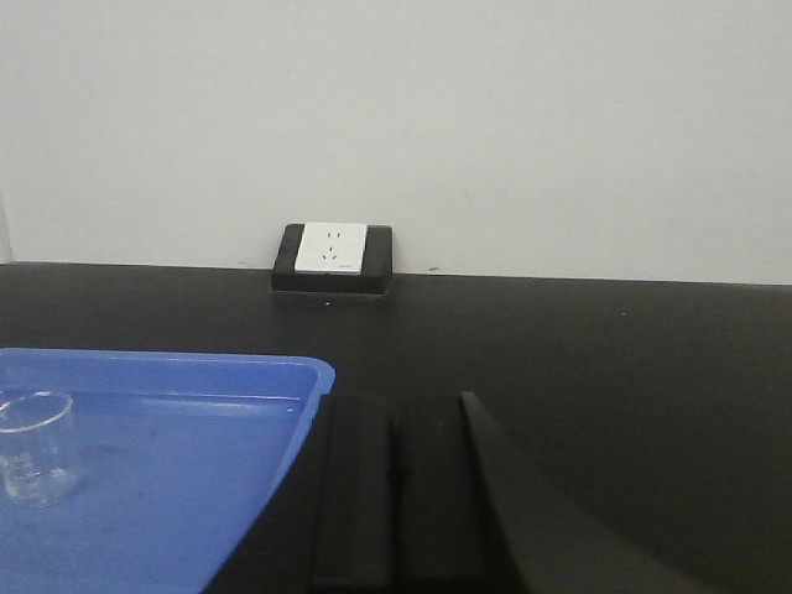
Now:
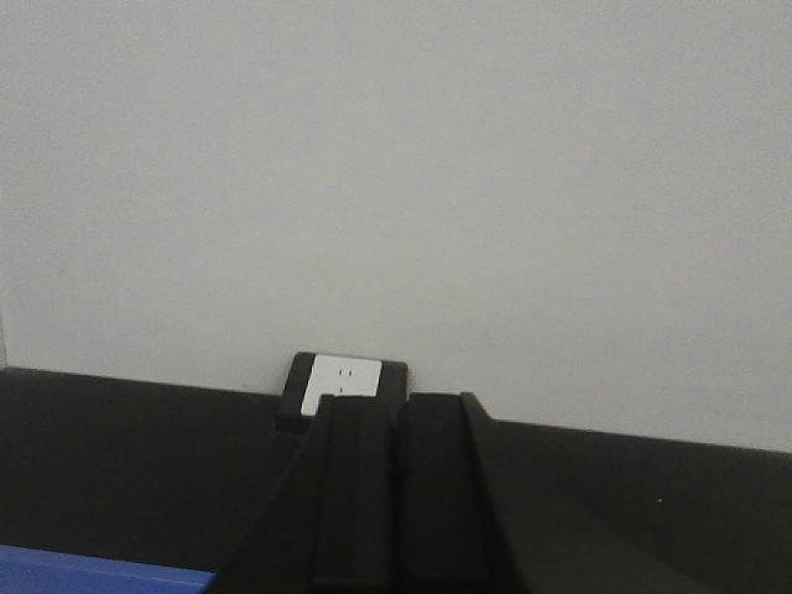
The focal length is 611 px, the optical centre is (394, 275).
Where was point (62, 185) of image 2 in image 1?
[54, 73]
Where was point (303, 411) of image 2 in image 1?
[297, 267]
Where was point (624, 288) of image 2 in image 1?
[589, 134]
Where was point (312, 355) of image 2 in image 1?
[302, 225]
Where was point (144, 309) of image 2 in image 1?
[140, 192]
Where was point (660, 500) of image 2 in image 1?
[626, 311]
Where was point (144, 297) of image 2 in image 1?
[139, 180]
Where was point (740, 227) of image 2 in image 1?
[692, 64]
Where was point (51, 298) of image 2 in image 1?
[51, 188]
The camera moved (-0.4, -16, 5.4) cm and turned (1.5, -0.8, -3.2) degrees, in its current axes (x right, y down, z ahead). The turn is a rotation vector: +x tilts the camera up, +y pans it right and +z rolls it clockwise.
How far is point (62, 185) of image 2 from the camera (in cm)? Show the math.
In image 1: (54, 73)
Lens distortion: small
Corrected for the turn = (54, 73) rotated by (-1.5, 0.8, 3.2) degrees = (79, 74)
Disparity in y = 74 − 185 = -111 px
Pixels from centre = 74 − 275 = -201 px
Depth = (focal length × move down − pixels from centre × move ahead) / disparity = (611 × (-16) − (-201) × 5.4) / (-111) = (-9776 − (-1085.4)) / (-111) = -8690.6 / (-111) = 78.3 cm
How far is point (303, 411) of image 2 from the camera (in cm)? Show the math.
In image 1: (297, 267)
Lens distortion: small
Corrected for the turn = (297, 267) rotated by (-1.5, 0.8, 3.2) degrees = (306, 278)
Disparity in y = 278 − 411 = -133 px
Pixels from centre = 278 − 275 = 3 px
Depth = (focal length × move down − pixels from centre × move ahead) / disparity = (611 × (-16) − 3 × 5.4) / (-133) = (-9776 − 16.2) / (-133) = -9792.2 / (-133) = 73.6 cm
